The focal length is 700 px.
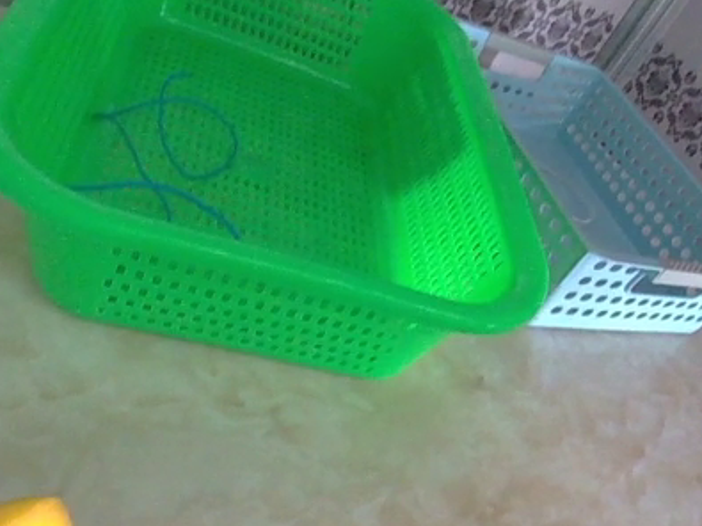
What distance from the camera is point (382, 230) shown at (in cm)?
47.3

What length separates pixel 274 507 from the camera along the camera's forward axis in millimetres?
305

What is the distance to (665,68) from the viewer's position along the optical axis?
2.592 feet

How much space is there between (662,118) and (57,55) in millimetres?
678

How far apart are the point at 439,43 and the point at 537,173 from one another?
147 mm

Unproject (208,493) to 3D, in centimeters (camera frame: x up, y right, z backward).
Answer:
(-9.7, -6.0, -29.8)

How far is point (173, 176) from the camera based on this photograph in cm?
42.5

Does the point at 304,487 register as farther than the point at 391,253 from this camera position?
No

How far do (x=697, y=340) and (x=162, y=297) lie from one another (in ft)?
1.462

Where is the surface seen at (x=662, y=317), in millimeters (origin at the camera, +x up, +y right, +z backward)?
(-41, 236, -510)

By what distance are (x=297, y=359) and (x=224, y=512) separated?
0.280 feet

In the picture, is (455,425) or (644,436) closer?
(455,425)

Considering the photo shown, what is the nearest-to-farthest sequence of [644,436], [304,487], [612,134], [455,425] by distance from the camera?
[304,487], [455,425], [644,436], [612,134]

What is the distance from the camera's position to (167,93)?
48.5 cm

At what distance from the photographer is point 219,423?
0.324 meters

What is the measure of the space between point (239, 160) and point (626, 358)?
30.7 cm

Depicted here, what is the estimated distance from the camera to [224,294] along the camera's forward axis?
0.997 feet

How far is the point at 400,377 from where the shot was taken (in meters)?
0.391

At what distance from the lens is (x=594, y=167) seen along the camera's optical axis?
2.183ft

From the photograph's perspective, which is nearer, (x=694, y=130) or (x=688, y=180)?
(x=688, y=180)

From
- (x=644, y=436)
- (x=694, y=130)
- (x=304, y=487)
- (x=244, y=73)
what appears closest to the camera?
(x=304, y=487)

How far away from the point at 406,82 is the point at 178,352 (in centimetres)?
31.1

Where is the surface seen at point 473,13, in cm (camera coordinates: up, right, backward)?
(25.5, 12.6, -71.1)
